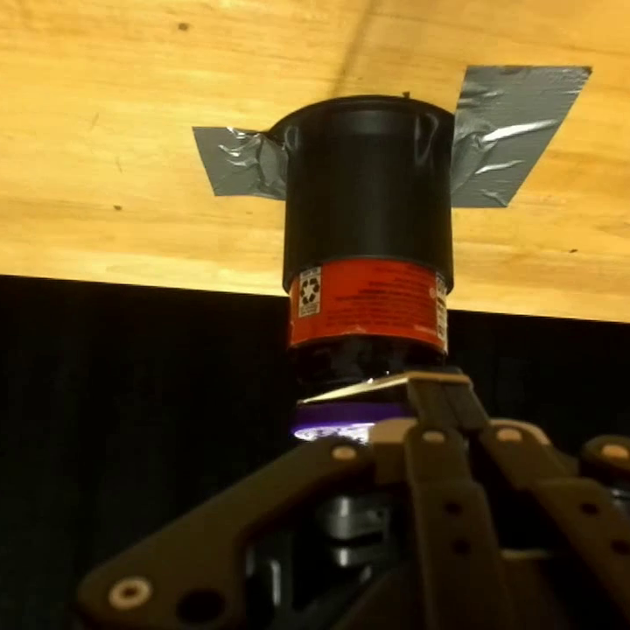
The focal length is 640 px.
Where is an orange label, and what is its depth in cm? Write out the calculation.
Location: (360, 296)
Opposite edges: (290, 301), (446, 307)
Apparent size = √((446 - 290)² + (307 - 301)²) = 156 px
Actual size ≈ 6.8 cm
Depth = focal length · actual size / apparent size = 640 · 6.8 / 156 = 27.9 cm
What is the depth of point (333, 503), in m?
0.113
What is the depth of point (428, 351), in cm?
26.8
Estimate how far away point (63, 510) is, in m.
0.648
